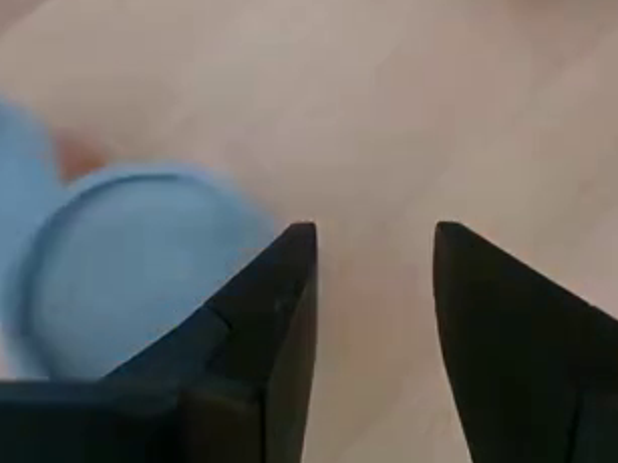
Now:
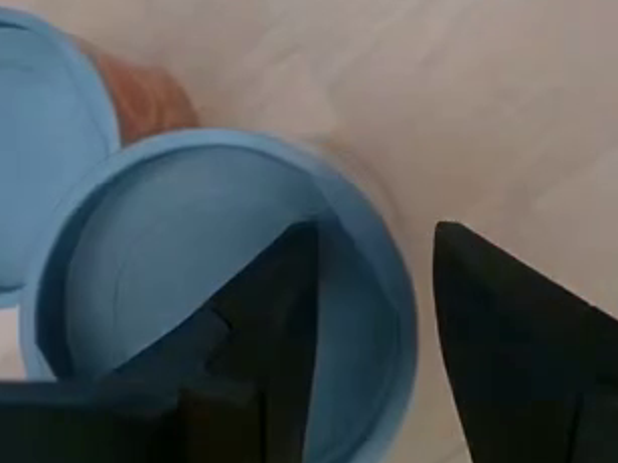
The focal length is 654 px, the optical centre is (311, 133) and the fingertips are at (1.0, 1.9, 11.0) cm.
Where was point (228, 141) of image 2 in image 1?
[158, 171]
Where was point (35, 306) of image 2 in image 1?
[6, 323]
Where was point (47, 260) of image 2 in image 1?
[13, 284]
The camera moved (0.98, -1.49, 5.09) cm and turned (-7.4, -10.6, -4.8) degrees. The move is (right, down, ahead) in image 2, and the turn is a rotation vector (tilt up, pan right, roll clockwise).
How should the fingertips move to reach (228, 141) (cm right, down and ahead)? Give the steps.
Match in image 1: (158, 171)
Lens distortion: small
Corrected for the turn = (158, 171) rotated by (7.4, 10.6, 4.8) degrees = (282, 79)
Parallax in y = 79 - 141 = -62 px
Pixels from centre = 79 - 133 = -54 px
Depth = (focal length · move down - pixels from centre · move ahead) / parallax = (654 · (-1.49) - (-54) · 5.09) / (-62) = (-974.46 - (-274.86)) / (-62) = -699.6 / (-62) = 11.3 cm
Right of the camera = (x - centre x) · depth / focal length = (228 - 311) · 11.3 / 654 = -1.4 cm
Down from the camera = (y - centre y) · depth / focal length = (141 - 133) · 11.3 / 654 = 0.1 cm
Offset = (right, down, depth) - fingertips = (-1.4, 0.1, 11.3) - (1.0, 1.9, 11.0) = (-2.4, -1.8, 0.3) cm
Is that point where the fingertips would close? maybe
